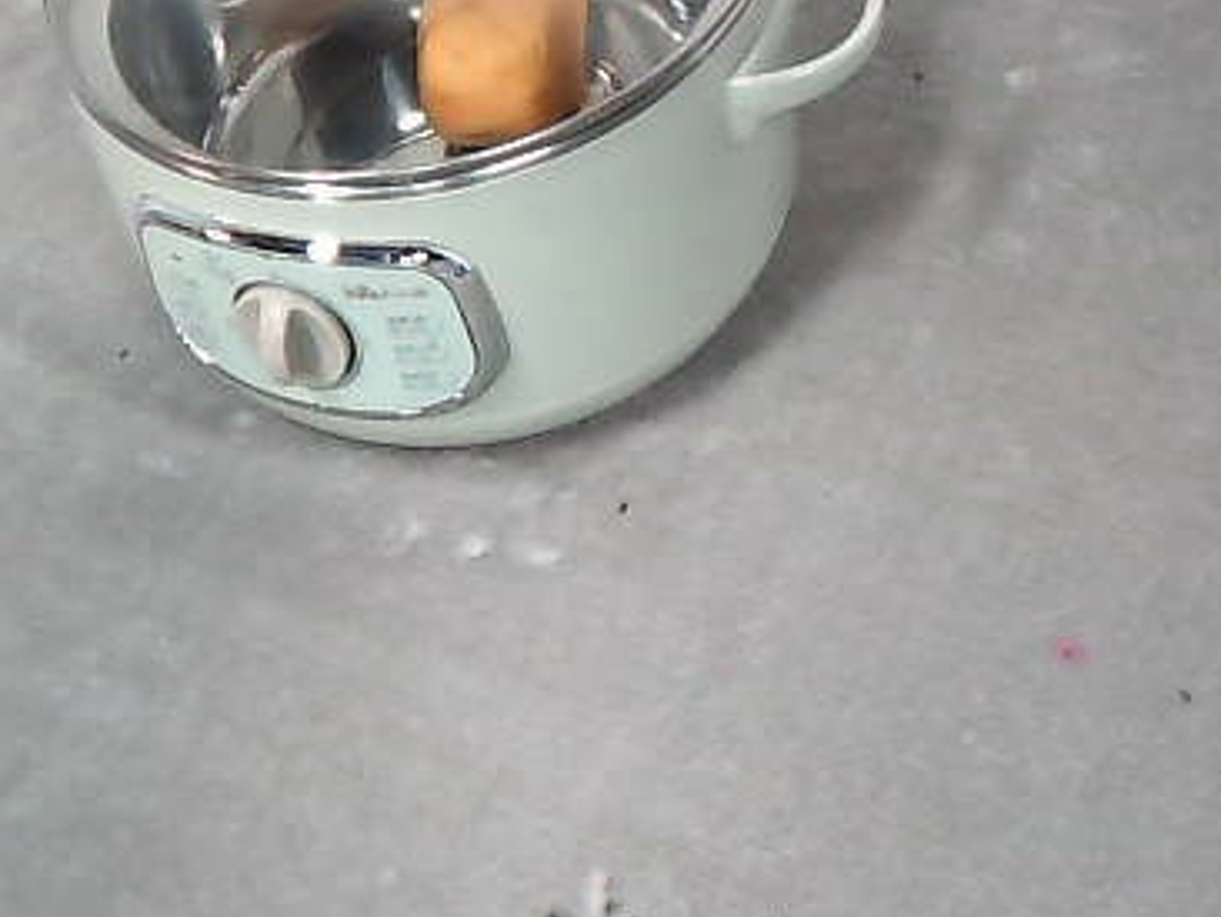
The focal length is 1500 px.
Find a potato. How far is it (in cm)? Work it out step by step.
Location: (505, 11)
Opposite edges: (422, 38), (585, 38)
Size in pixels = 585 − 422 = 163 px
Physical size ≈ 5.7 cm
Depth = focal length × physical size / size in pixels = 1500 × 5.7 / 163 = 52.5 cm
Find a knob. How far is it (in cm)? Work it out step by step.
Location: (298, 338)
Opposite edges: (246, 287), (340, 381)
Size in pixels = √((340 − 246)² + (381 − 287)²) = 133 px
Physical size ≈ 4.1 cm
Depth = focal length × physical size / size in pixels = 1500 × 4.1 / 133 = 46.2 cm
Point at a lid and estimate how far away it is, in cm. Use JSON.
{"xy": [231, 21], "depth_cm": 57.1}
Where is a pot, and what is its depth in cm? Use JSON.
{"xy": [401, 288], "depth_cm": 45.3}
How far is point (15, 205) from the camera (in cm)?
63.7
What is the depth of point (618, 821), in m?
0.47
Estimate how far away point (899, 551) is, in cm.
50.7
